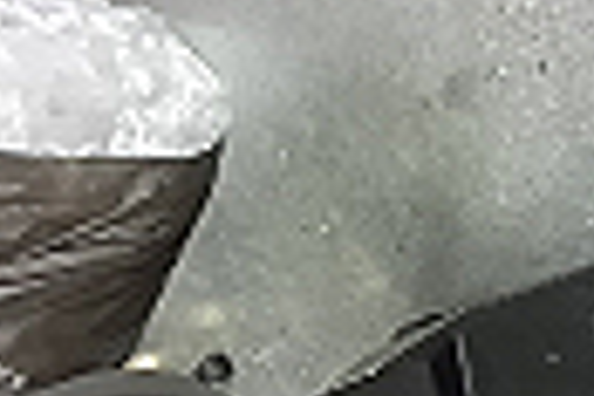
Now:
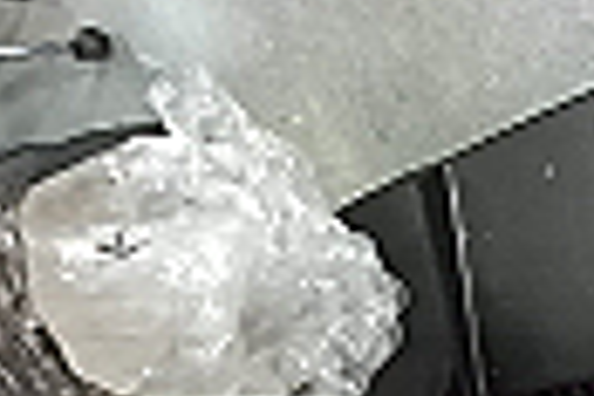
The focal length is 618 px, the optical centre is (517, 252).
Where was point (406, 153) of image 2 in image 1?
[423, 263]
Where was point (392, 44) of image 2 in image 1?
[402, 160]
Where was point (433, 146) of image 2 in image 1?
[448, 260]
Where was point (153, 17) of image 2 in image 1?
hidden
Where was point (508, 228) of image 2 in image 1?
out of view
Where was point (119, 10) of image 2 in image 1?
hidden
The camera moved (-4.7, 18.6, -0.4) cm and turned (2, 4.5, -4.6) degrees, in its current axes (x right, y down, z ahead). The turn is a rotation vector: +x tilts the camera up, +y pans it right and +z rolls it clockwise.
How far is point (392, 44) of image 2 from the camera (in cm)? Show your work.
In image 1: (402, 160)
Lens distortion: small
Corrected for the turn = (402, 160) rotated by (-2, -4.5, 4.6) degrees = (359, 170)
Shift in y = 170 - 44 = 126 px
Pixels from centre = 170 - 252 = -82 px
Depth = (focal length * move down - pixels from centre * move ahead) / shift = (618 * 18.6 - (-82) * (-0.4)) / 126 = (11494.8 - 32.8) / 126 = 11462 / 126 = 91.0 cm
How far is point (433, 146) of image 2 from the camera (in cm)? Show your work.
In image 1: (448, 260)
Lens distortion: small
Corrected for the turn = (448, 260) rotated by (-2, -4.5, 4.6) degrees = (397, 274)
Shift in y = 274 - 146 = 128 px
Pixels from centre = 274 - 252 = 22 px
Depth = (focal length * move down - pixels from centre * move ahead) / shift = (618 * 18.6 - 22 * (-0.4)) / 128 = (11494.8 - (-8.8)) / 128 = 11503.6 / 128 = 89.9 cm
